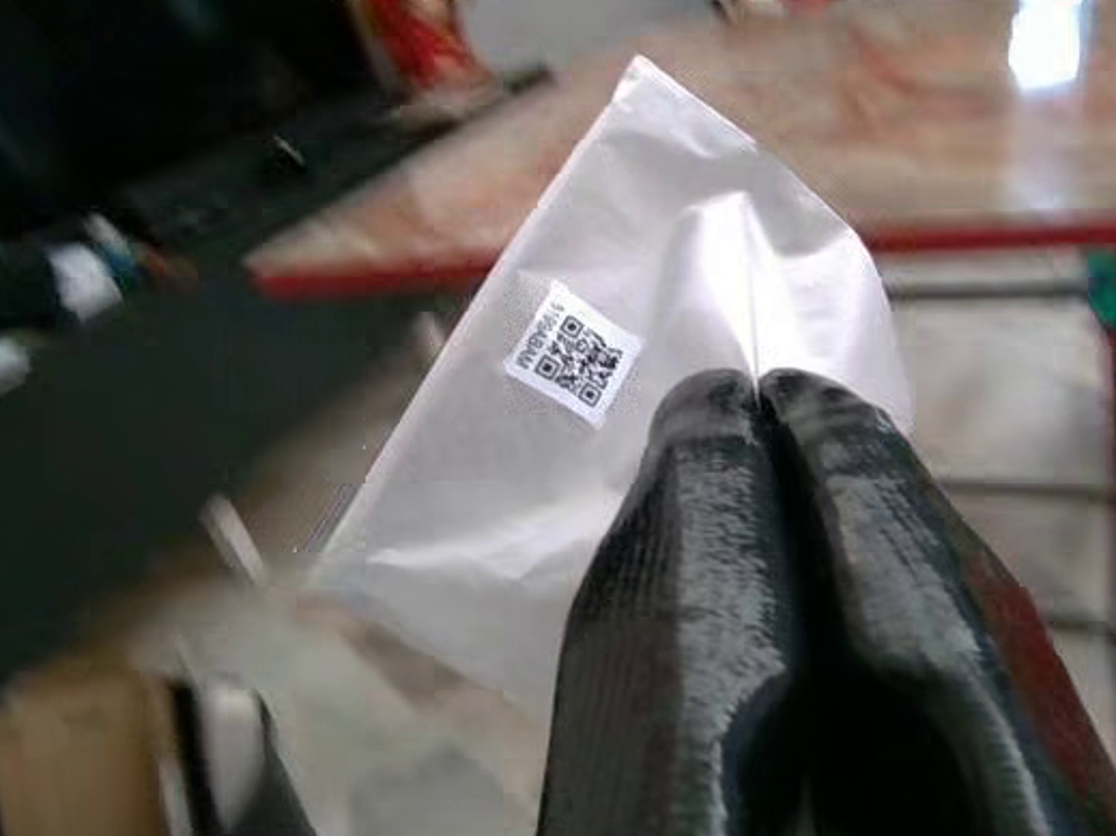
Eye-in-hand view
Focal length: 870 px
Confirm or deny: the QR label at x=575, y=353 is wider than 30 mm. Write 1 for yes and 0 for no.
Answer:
0
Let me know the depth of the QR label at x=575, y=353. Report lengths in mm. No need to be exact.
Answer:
Approximately 114 mm
